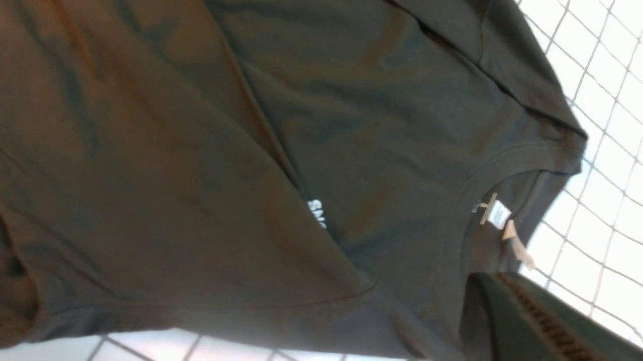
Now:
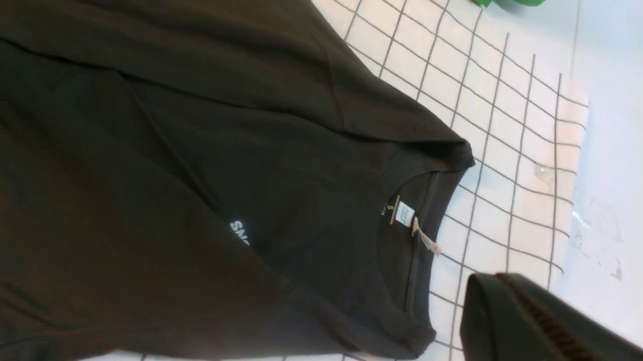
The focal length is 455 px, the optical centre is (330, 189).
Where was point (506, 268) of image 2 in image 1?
[597, 290]
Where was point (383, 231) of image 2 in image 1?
[471, 231]
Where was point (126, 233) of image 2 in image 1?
[198, 201]
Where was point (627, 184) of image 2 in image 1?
out of view
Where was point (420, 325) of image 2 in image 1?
hidden
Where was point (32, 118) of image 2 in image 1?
[109, 56]
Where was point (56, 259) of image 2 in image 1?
[122, 221]
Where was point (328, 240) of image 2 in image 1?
[410, 234]
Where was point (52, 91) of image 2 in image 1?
[134, 26]
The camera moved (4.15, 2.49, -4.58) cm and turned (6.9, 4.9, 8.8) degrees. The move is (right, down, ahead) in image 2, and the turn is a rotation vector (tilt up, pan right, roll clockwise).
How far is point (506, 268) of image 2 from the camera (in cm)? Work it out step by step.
In image 1: (597, 290)
Lens distortion: small
With the camera's turn undone = (597, 290) rotated by (-6.9, -4.9, -8.8) degrees = (570, 304)
Shift in x = 570 - 506 = 64 px
Pixels from centre = 570 - 330 = 240 px
Depth = (focal length * move right - pixels from centre * move ahead) / shift = (455 * 4.15 - 240 * (-4.58)) / 64 = (1888.25 - (-1099.2)) / 64 = 2987.45 / 64 = 46.7 cm
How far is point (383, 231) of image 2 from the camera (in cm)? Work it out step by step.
In image 1: (471, 231)
Lens distortion: small
With the camera's turn undone = (471, 231) rotated by (-6.9, -4.9, -8.8) degrees = (440, 266)
Shift in x = 440 - 383 = 57 px
Pixels from centre = 440 - 330 = 110 px
Depth = (focal length * move right - pixels from centre * move ahead) / shift = (455 * 4.15 - 110 * (-4.58)) / 57 = (1888.25 - (-503.8)) / 57 = 2392.05 / 57 = 42.0 cm
